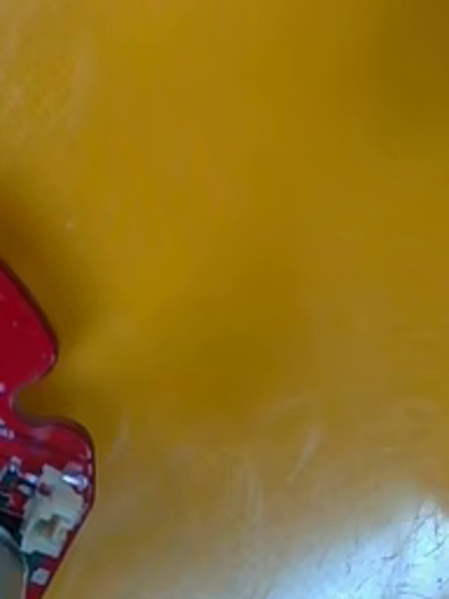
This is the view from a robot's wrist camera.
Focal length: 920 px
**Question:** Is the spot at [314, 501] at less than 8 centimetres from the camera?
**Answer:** No

